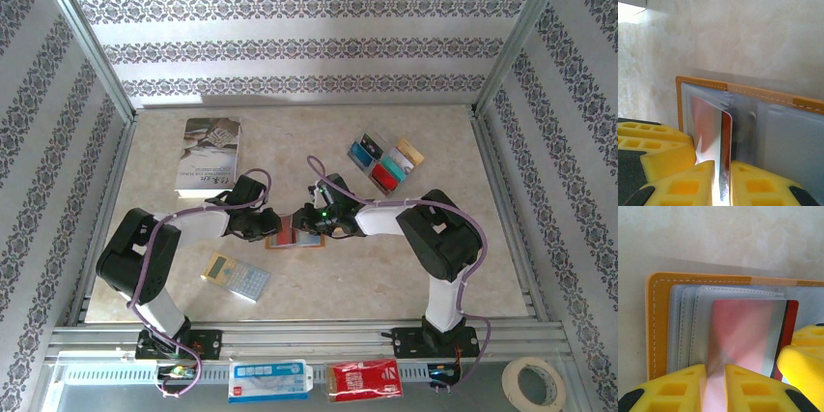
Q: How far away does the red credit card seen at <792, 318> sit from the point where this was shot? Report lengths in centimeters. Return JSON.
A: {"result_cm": 10.1}
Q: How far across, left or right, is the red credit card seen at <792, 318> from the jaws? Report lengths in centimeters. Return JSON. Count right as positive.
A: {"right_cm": 4.7}
